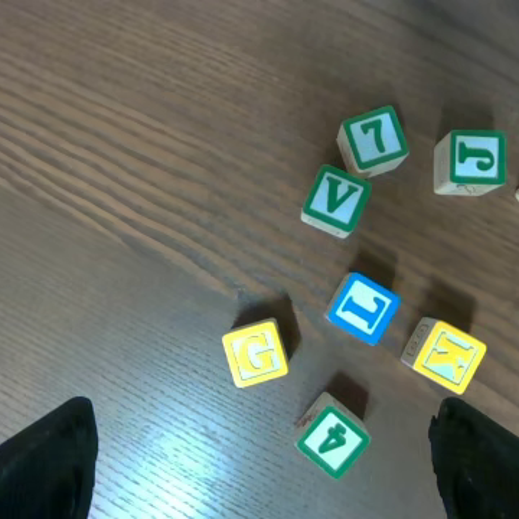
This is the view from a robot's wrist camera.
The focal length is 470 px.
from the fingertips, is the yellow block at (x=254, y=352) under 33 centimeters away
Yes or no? Yes.
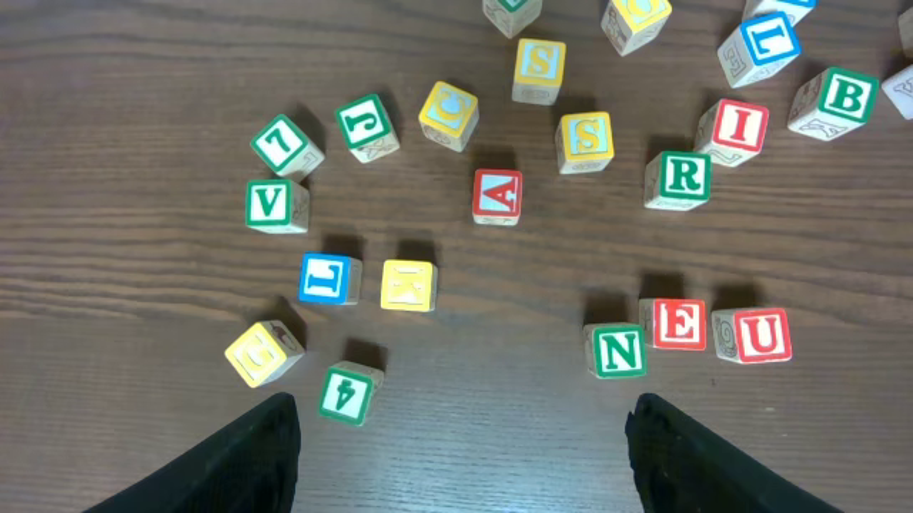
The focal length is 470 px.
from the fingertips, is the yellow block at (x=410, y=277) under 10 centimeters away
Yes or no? No.
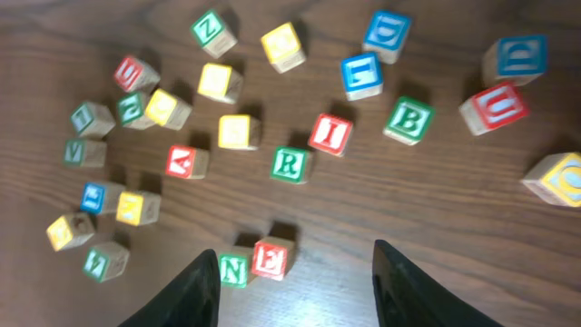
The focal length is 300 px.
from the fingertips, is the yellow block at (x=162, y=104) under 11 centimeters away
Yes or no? No.
